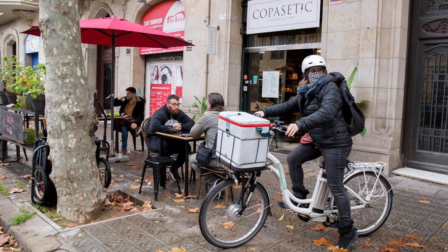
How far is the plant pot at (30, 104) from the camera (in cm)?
600.8
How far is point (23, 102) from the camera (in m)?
6.402
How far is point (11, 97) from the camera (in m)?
7.070
